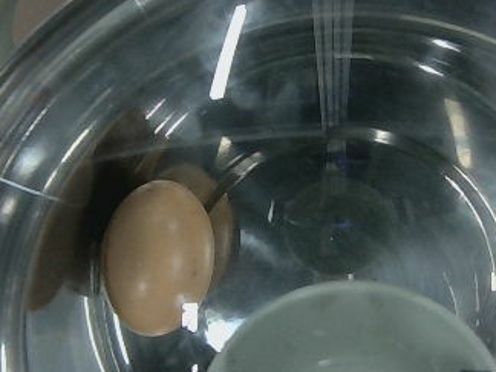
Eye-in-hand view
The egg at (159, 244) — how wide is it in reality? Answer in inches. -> roughly 1.6 in
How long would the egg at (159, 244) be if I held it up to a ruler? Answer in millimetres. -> roughly 57 mm
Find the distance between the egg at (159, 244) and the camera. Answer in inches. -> roughly 10.0 in
